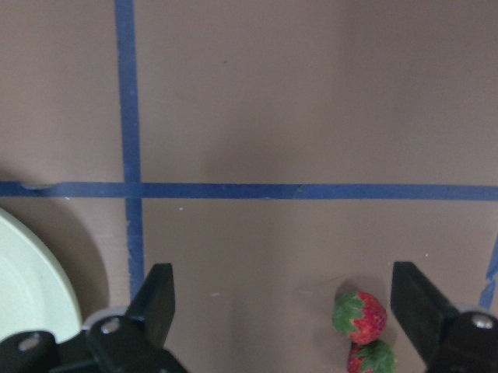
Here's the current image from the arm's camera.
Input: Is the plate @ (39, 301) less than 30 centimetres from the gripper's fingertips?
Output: Yes.
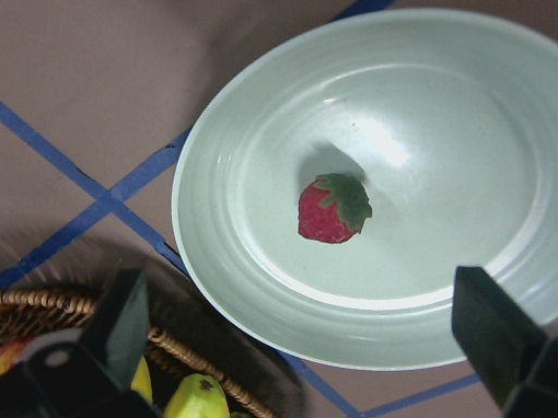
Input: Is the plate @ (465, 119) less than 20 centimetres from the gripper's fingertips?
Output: Yes.
